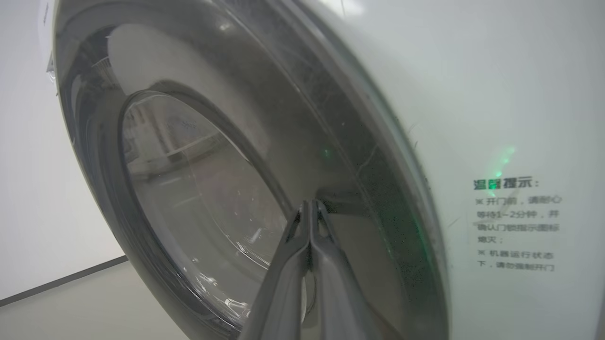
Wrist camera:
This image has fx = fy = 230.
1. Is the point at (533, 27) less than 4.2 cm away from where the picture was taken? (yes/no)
no
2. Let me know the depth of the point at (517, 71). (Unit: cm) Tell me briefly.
Maybe 8.3 cm.
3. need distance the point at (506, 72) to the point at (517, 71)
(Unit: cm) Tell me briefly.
About 0.3 cm apart.
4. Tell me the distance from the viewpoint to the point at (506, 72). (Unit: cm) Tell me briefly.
8.4 cm, roughly.
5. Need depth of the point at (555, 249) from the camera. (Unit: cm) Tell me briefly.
Depth: 9.9 cm.
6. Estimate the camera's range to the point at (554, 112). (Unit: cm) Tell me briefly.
About 8.1 cm from the camera.
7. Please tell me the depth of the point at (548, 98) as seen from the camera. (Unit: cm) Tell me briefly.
It's 8.1 cm away.
